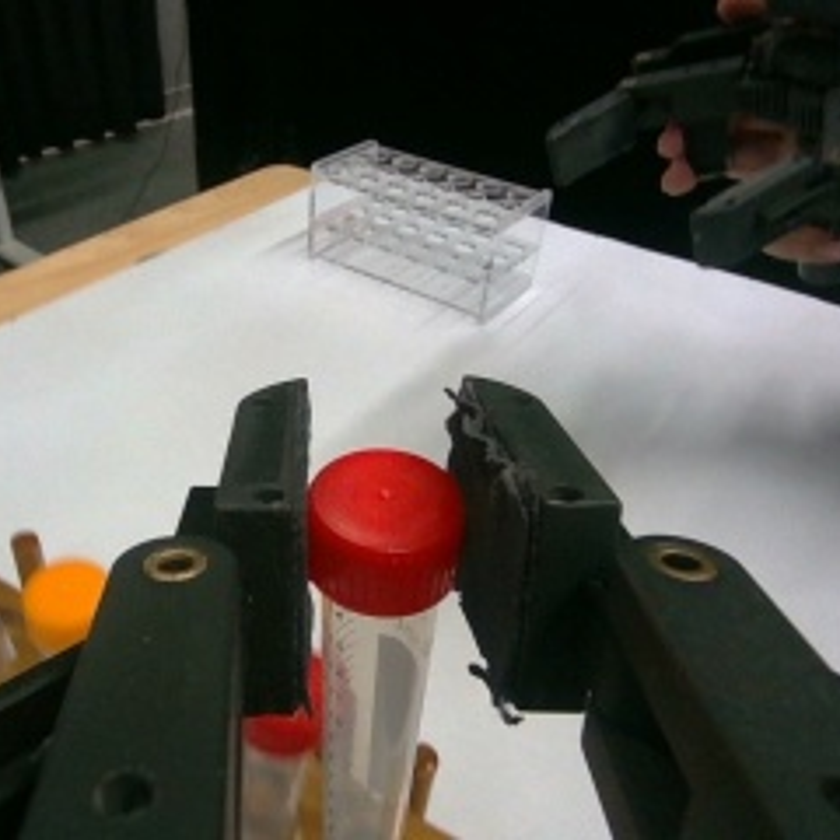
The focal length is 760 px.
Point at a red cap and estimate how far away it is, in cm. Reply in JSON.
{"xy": [386, 516], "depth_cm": 8.8}
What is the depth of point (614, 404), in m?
0.456
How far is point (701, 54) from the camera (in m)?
0.321
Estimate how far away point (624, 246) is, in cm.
63.1
